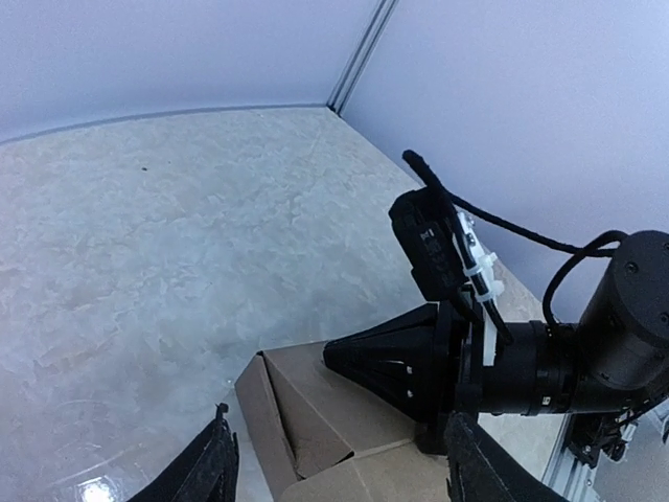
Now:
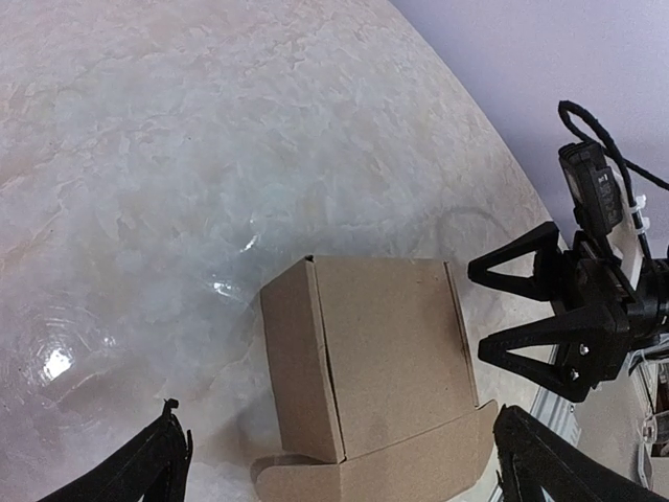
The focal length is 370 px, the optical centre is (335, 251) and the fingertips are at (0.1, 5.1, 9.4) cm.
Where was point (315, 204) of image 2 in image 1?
[311, 329]
